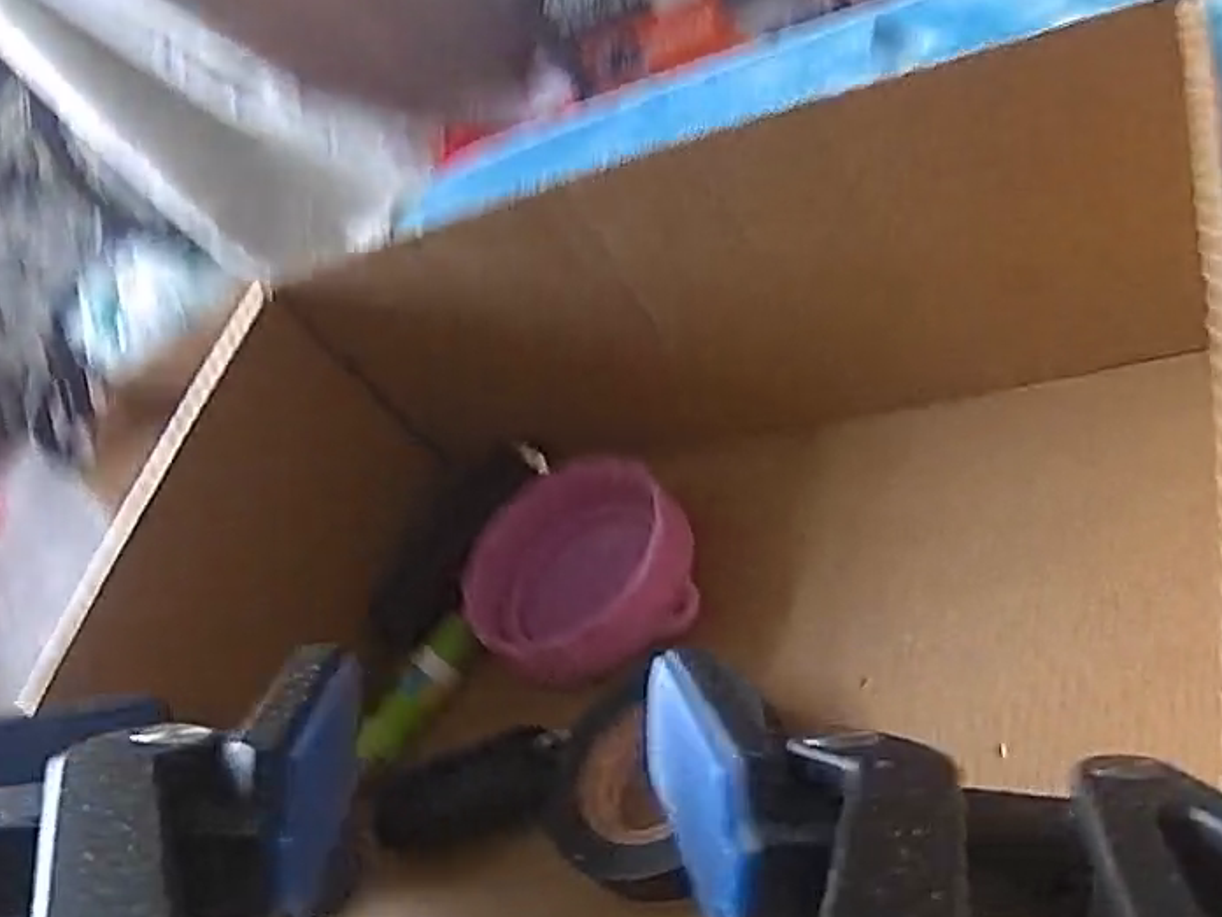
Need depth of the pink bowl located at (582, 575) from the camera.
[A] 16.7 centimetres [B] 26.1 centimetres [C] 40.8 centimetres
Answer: [C] 40.8 centimetres
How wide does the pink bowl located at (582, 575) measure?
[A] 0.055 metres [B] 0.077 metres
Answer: [B] 0.077 metres
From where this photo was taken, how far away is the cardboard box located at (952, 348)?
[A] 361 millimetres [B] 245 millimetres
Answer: [A] 361 millimetres
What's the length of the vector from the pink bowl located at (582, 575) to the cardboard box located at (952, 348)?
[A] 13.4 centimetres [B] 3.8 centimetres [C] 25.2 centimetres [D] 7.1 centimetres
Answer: [A] 13.4 centimetres
